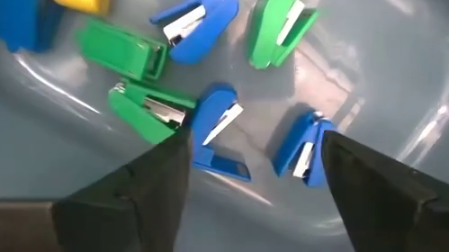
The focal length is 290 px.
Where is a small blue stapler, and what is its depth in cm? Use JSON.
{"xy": [300, 147], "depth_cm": 16.3}
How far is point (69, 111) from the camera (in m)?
0.145
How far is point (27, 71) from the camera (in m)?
0.138
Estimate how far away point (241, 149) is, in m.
0.163
